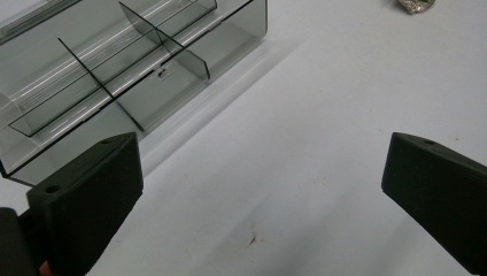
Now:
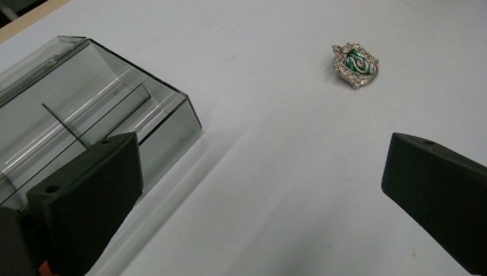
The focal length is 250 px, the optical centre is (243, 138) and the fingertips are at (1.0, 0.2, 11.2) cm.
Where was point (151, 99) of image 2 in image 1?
[214, 11]
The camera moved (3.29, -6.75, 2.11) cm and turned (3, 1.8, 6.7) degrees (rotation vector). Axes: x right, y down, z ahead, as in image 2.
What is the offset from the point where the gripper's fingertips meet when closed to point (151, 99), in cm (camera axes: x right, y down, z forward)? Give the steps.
In image 1: (214, 11)
Lens distortion: small
Corrected for the turn = (214, 11) rotated by (-3, -1.8, -6.7) degrees = (193, 31)
Disparity in y = 31 − 99 = -68 px
Pixels from centre = 31 − 138 = -107 px
Depth = (focal length × move down − pixels from centre × move ahead) ÷ disparity = (250 × (-6.75) − (-107) × 2.11) ÷ (-68) = (-1687.5 − (-225.77)) ÷ (-68) = -1461.73 ÷ (-68) = 21.5 cm
Right of the camera = (x − centre x) × depth ÷ focal length = (151 − 243) × 21.5 ÷ 250 = -7.9 cm
Down from the camera = (y − centre y) × depth ÷ focal length = (99 − 138) × 21.5 ÷ 250 = -3.4 cm
Offset = (right, down, depth) − fingertips = (-7.9, -3.4, 21.5) − (1.0, 0.2, 11.2) = (-8.9, -3.6, 10.3) cm
If I closed now, would that point be between the fingertips? no
